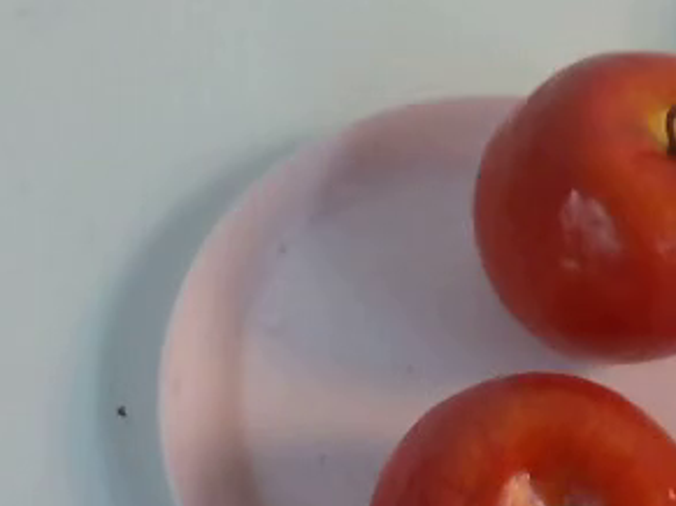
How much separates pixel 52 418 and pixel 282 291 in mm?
72

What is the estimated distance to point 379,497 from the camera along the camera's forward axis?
12.21 inches

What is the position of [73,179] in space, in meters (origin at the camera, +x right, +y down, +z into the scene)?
(-0.077, -0.021, 0.409)

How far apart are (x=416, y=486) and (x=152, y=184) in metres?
0.148

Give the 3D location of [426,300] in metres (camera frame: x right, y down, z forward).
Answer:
(0.025, 0.013, 0.393)

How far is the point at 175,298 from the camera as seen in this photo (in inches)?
15.47

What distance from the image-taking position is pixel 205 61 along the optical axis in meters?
0.428

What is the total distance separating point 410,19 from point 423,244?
7.9 cm

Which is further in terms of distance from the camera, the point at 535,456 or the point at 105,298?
the point at 105,298

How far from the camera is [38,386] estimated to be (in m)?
0.381

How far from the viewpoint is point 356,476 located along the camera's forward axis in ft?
1.215

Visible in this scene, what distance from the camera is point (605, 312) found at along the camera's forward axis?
0.330 metres

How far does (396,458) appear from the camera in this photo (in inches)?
12.32

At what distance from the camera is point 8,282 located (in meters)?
0.394

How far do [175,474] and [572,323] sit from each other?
0.108 m

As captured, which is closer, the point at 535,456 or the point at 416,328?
the point at 535,456

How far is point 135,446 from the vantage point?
37.4 cm

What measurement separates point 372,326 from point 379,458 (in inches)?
1.50

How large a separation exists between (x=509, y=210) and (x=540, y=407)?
53 millimetres

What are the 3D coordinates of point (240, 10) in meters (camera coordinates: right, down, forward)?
(-0.030, -0.075, 0.436)

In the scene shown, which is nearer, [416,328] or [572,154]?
[572,154]
